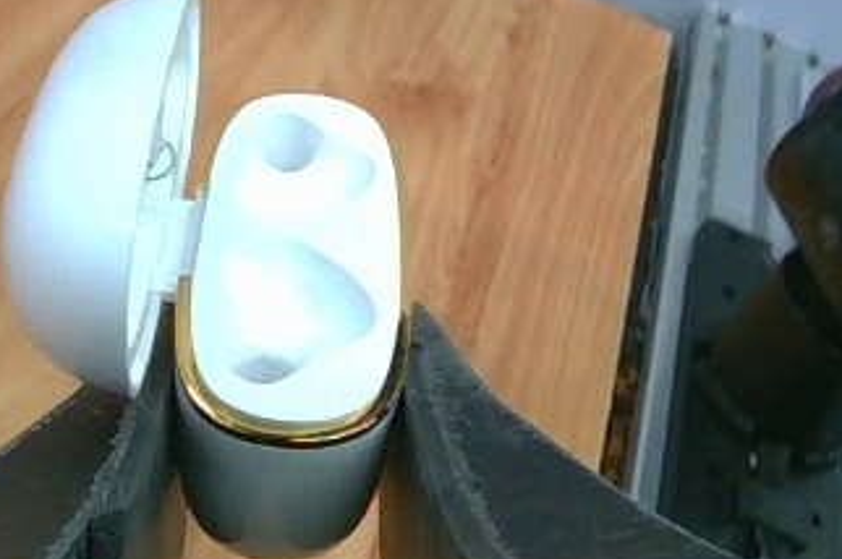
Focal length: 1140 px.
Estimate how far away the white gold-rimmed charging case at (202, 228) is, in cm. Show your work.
Physical size ≈ 4.6 cm
Opposite edges: (56, 64), (386, 434)
Size in pixels = sqrt((386 - 56)^2 + (434 - 64)^2) = 496 px
Depth = focal length * physical size / size in pixels = 1140 * 4.6 / 496 = 10.6 cm
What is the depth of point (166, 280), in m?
0.108
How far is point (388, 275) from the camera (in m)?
0.112
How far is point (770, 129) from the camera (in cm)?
60.9
